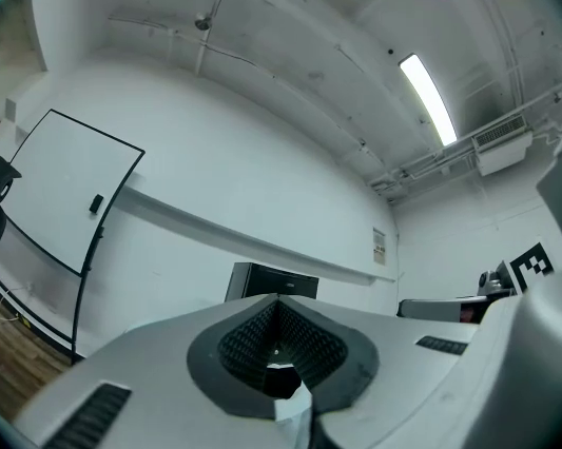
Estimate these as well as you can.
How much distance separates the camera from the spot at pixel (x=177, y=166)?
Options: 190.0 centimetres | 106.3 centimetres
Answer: 106.3 centimetres
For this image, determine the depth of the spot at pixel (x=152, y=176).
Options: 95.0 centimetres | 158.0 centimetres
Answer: 95.0 centimetres
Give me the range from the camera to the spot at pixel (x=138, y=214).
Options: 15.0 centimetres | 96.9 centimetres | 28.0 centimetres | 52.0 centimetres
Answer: 96.9 centimetres
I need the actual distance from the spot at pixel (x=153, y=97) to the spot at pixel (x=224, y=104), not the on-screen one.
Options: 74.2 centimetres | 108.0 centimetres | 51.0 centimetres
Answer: 74.2 centimetres
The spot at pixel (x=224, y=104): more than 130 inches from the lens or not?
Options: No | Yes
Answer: No
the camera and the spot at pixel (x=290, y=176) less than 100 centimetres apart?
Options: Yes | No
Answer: No
